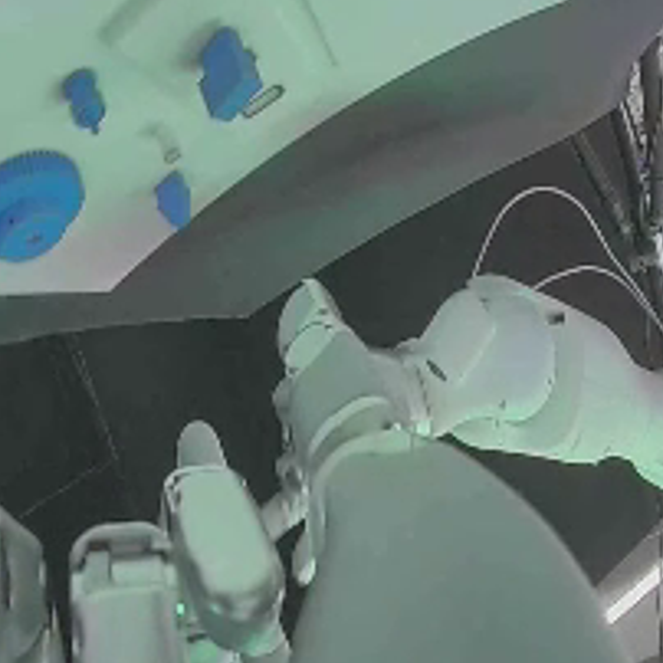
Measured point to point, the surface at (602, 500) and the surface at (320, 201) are 1.228m apart.
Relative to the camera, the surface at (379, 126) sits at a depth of 0.355m.
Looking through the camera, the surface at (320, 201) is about 0.467m away.
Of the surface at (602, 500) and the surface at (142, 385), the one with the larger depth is the surface at (602, 500).
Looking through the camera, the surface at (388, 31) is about 0.233m away.
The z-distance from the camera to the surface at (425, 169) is 0.516m.
